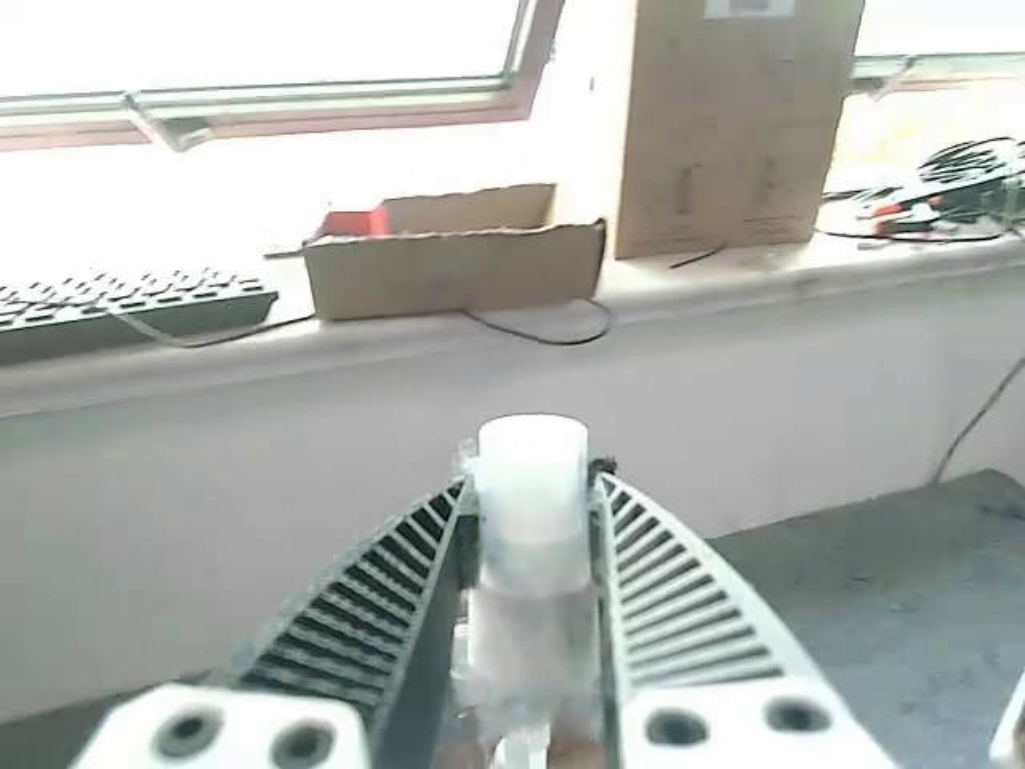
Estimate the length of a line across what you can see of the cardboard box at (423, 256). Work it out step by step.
Real size ≈ 17.8 cm
Edges: (308, 269), (604, 237)
Size in the image = √((604 - 308)² + (269 - 237)²) = 298 px
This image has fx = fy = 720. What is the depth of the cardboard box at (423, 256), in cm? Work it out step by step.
Distance from the camera = focal length × real size / size in the image = 720 × 17.8 / 298 = 43.0 cm
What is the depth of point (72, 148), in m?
0.761
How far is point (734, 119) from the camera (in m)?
0.526
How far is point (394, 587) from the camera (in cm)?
10.2
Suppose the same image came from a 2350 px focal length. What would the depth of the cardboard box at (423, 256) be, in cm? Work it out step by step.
Distance from the camera = focal length × real size / size in the image = 2350 × 17.8 / 298 = 140.4 cm
